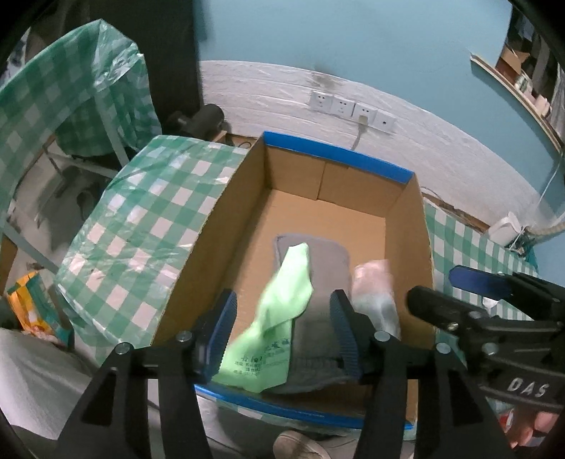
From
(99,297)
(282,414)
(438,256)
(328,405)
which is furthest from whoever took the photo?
(438,256)

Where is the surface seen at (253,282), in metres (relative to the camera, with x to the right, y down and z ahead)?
(-0.037, 0.069, 0.280)

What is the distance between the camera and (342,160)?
288 millimetres

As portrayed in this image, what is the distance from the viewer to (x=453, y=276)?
0.445ft

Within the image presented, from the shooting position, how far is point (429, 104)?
1.877 ft

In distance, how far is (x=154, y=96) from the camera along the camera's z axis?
579 millimetres

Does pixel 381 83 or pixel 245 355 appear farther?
pixel 381 83

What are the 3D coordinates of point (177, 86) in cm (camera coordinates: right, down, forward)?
(-41.1, -56.9, 65.8)

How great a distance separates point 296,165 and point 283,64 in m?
0.612

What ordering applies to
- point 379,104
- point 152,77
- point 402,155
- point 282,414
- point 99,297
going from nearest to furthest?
point 282,414, point 99,297, point 152,77, point 379,104, point 402,155

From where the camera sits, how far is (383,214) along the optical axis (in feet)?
1.126

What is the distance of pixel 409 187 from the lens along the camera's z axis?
26.8cm

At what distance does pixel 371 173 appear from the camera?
0.942 feet

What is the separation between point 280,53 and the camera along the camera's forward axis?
610mm

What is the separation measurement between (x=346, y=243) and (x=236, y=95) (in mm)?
823

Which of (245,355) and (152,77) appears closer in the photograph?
(245,355)

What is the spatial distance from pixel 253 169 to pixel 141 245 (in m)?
0.216

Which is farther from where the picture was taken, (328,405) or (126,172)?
(126,172)

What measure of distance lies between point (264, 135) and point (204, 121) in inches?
25.19

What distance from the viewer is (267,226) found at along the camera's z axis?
1.089 feet

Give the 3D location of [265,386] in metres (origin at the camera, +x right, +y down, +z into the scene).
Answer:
(-0.016, 0.145, 0.166)

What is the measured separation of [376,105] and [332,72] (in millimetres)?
205

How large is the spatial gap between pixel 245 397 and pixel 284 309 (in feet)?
0.342
